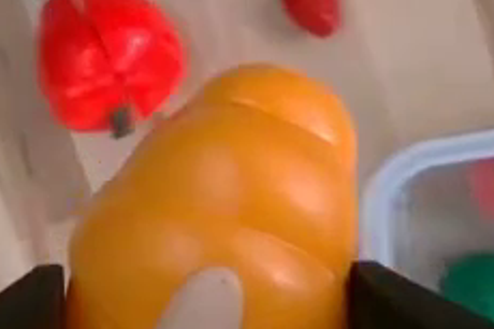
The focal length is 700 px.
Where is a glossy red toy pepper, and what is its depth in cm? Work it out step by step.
Location: (108, 39)
Edges: (47, 2), (153, 108)
Size in pixels = √((153 − 47)² + (108 − 2)²) = 150 px
Actual size ≈ 6.0 cm
Distance = focal length × actual size / size in pixels = 700 × 6.0 / 150 = 28.0 cm
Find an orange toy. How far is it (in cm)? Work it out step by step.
Location: (213, 237)
Edges: (71, 280), (344, 280)
Size in pixels = 344 − 71 = 273 px
Actual size ≈ 3.8 cm
Distance = focal length × actual size / size in pixels = 700 × 3.8 / 273 = 9.7 cm
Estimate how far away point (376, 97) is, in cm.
29.0
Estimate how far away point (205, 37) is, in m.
0.300
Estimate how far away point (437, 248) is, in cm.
29.4
